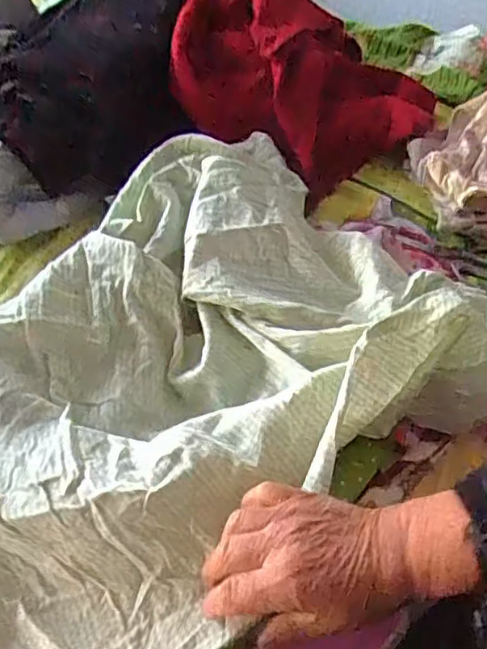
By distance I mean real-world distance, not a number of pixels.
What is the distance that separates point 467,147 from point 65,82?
463mm

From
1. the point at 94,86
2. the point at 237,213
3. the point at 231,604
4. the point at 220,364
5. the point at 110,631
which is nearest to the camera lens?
the point at 231,604

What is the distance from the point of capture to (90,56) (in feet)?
2.45

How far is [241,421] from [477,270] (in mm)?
325

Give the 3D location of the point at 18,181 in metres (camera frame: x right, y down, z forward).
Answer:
(-0.244, -0.154, 0.730)

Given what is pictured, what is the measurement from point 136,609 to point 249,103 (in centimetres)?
56.0

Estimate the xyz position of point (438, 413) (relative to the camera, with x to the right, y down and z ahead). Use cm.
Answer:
(16.1, 7.4, 48.5)

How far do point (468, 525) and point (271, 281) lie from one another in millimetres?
291

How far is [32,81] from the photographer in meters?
0.76

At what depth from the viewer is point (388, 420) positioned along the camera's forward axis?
1.533 ft

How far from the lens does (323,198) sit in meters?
0.72

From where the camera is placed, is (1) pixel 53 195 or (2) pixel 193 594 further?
(1) pixel 53 195

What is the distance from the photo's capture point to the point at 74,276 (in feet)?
1.84

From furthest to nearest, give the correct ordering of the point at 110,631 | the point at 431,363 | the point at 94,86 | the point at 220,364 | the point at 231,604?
the point at 94,86
the point at 220,364
the point at 431,363
the point at 110,631
the point at 231,604

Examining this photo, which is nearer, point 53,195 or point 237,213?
point 237,213

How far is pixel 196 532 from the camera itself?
1.395 feet

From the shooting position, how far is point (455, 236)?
2.113 feet

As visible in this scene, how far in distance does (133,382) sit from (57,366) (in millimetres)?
61

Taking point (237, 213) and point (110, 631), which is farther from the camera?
point (237, 213)

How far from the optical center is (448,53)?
0.88 m

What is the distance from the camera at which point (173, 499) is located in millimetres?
418

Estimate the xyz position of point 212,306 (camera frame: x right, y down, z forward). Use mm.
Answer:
(-25, -14, 538)

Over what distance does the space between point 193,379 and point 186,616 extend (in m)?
0.19
